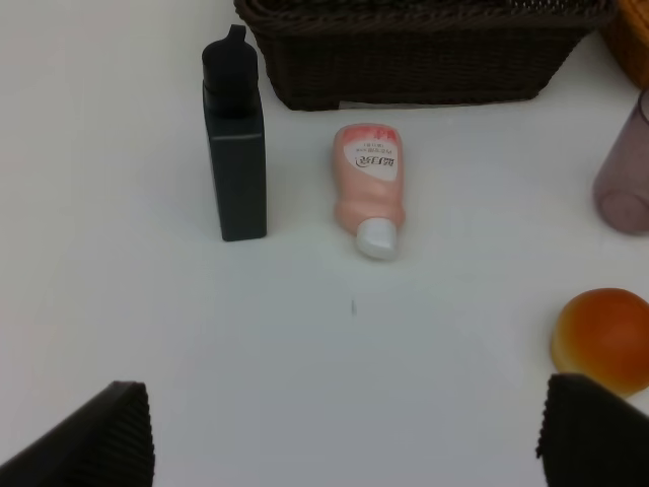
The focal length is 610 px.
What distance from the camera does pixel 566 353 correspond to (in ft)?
1.26

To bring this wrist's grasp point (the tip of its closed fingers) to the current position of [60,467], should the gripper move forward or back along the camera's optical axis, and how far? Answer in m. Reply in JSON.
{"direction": "back", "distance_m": 0.036}

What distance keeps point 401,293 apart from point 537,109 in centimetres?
24.0

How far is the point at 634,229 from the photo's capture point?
1.544ft

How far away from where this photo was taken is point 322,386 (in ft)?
1.27

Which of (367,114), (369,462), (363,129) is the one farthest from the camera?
(367,114)

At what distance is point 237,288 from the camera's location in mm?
425

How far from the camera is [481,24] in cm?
45.7

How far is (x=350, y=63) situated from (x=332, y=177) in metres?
0.09

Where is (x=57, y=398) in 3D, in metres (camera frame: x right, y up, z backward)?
(-0.163, -0.090, -0.372)

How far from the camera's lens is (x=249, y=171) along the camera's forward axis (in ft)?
1.28

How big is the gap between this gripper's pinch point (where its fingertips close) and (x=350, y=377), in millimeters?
274

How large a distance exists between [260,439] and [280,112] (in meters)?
0.28

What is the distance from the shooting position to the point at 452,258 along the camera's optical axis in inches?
17.82

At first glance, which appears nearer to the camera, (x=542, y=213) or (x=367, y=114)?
(x=542, y=213)

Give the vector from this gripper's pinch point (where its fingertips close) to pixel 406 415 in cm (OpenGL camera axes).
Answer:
(4.4, -7.3, -25.7)

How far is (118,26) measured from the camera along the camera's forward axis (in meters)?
0.57

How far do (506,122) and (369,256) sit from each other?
201 mm

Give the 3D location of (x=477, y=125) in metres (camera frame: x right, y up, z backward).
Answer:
(0.128, 0.106, -0.536)

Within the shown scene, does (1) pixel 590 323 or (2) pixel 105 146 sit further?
(2) pixel 105 146

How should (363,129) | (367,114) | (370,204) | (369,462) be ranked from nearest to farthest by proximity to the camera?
(369,462)
(370,204)
(363,129)
(367,114)

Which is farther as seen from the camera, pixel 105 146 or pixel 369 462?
pixel 105 146

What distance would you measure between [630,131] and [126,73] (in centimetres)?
40.8

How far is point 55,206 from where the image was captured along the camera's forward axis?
0.45 meters

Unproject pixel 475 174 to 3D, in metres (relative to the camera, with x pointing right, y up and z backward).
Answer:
(0.118, 0.060, -0.503)

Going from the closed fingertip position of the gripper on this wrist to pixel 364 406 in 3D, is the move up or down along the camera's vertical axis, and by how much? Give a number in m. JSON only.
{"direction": "down", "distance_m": 0.068}

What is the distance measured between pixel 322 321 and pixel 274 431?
81 millimetres
